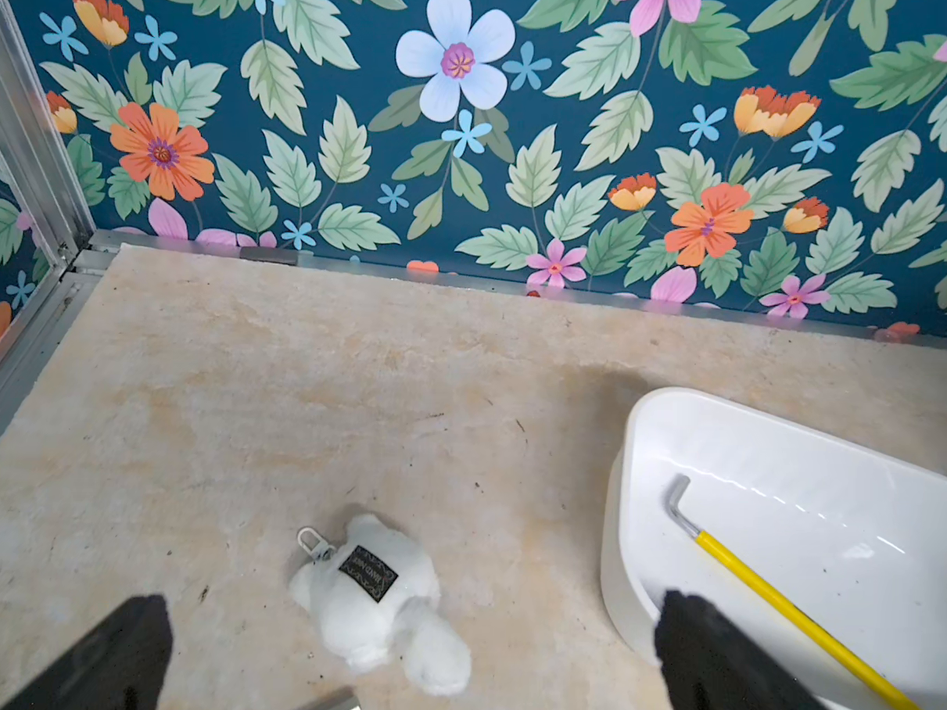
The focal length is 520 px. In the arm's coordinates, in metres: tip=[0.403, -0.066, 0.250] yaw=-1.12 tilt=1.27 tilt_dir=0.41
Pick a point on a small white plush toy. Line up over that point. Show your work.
Small white plush toy: pixel (367, 589)
Spot straight below the gripper: below the image
Gap right in the image ≈ -0.009 m
Gap up in the image ≈ 0.074 m
Image right, in the arm's axes = (cos(yaw), sin(yaw)) = (cos(-1.12), sin(-1.12)) = (0.436, -0.900)
Image up, in the arm's axes = (-sin(yaw), cos(yaw)) = (0.900, 0.436)
Move = gap right × image right + gap up × image up = -0.009 × (0.436, -0.900) + 0.074 × (0.900, 0.436) = (0.063, 0.040) m
Target = tip + move = (0.403, -0.066) + (0.063, 0.040) = (0.466, -0.026) m
Length of the move = √(0.063² + 0.040²) = 0.075 m
Lined up before the move (within 0.02 m)? 0.075 ≥ 0.02, so no
